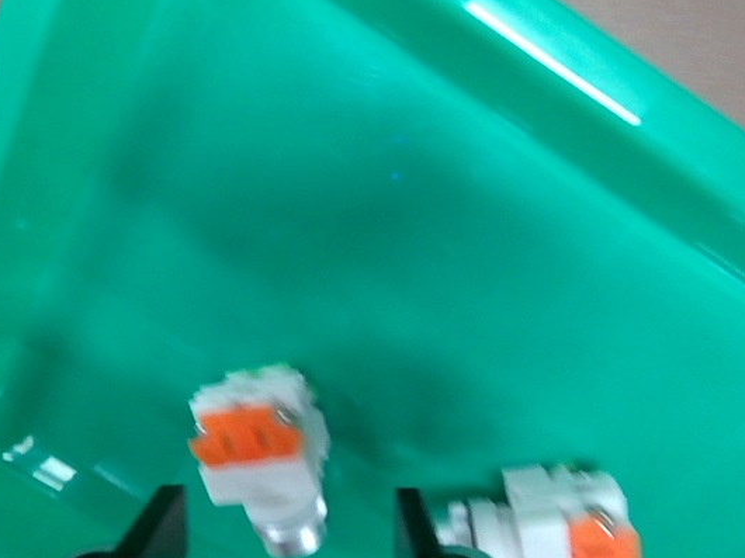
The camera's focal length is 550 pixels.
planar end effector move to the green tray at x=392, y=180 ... Right 31 mm, up 100 mm
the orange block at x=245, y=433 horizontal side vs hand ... Left
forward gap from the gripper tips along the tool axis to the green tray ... 7 mm
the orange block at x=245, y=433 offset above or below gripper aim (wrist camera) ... Up 23 mm
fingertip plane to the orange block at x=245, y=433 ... 6 mm
